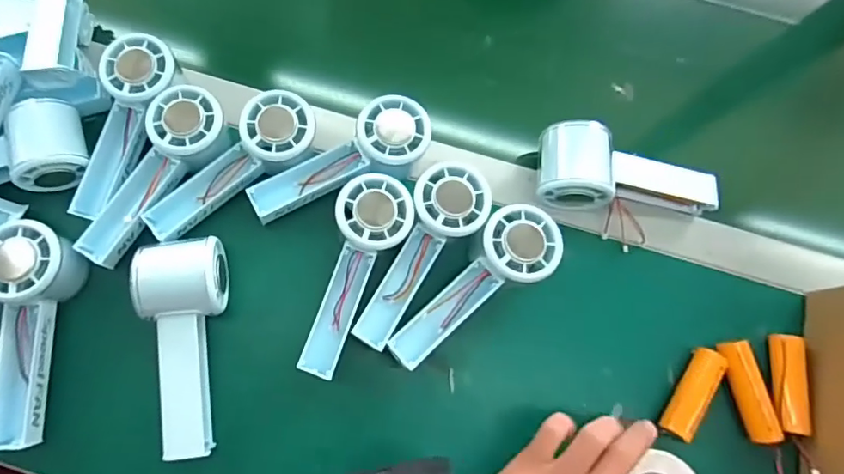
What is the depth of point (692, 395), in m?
0.385
